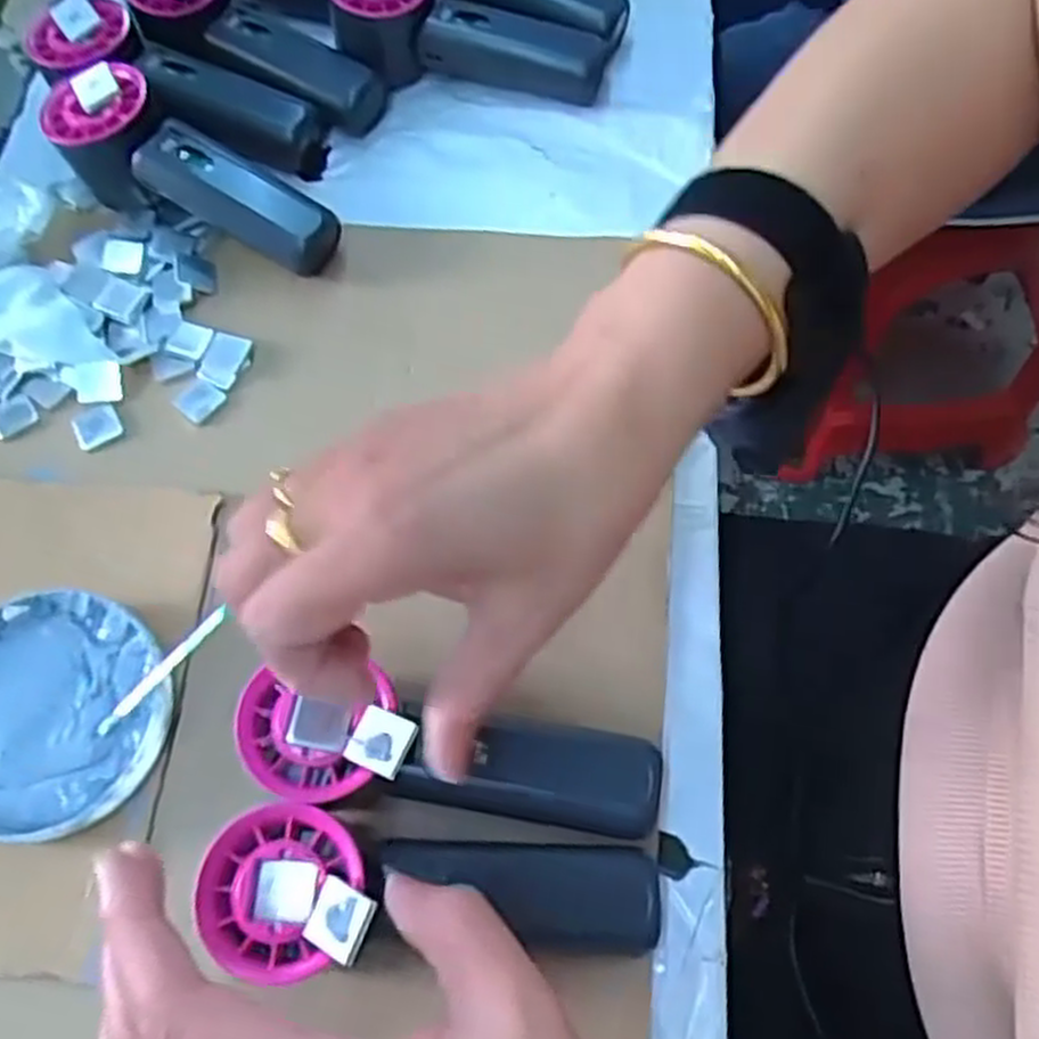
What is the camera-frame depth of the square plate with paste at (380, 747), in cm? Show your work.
Edges: (395, 713), (366, 769)
True size across the line of sight ≈ 2.3 cm
Size in pixels = sqrt((395 - 366)^2 + (769 - 713)^2) = 63 px
Focal length ≈ 900 px
Distance from the camera = focal length * true size / size in pixels = 900 * 2.3 / 63 = 32.9 cm
